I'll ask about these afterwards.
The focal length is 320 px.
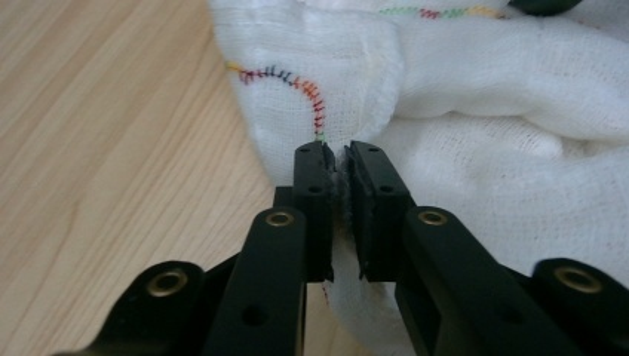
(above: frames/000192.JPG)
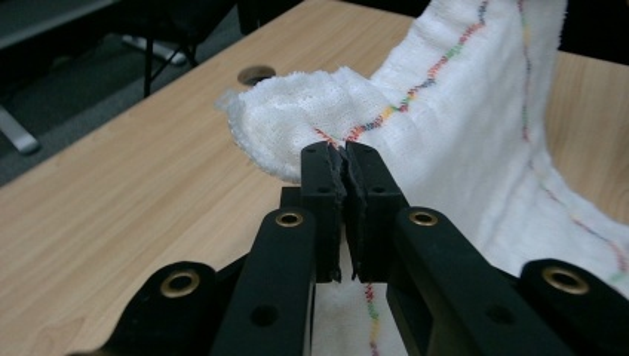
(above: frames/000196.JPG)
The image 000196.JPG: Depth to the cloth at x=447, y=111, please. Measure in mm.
Close to 181 millimetres.
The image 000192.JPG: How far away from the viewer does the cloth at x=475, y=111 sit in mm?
Looks like 102 millimetres.
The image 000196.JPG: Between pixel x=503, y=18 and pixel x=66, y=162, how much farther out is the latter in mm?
My estimate is 121 millimetres.
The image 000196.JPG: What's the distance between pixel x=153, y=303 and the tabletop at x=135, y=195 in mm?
The distance is about 276 millimetres.
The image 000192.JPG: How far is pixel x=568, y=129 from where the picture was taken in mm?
Close to 98 millimetres.
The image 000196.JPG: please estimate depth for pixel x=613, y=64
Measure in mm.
Close to 399 millimetres.
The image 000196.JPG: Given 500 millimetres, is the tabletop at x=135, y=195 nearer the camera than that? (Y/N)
Y
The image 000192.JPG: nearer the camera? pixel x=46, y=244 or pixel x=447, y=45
Pixel x=447, y=45, by the look of it.
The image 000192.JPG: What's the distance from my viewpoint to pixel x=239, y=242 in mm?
I'd say 127 millimetres.
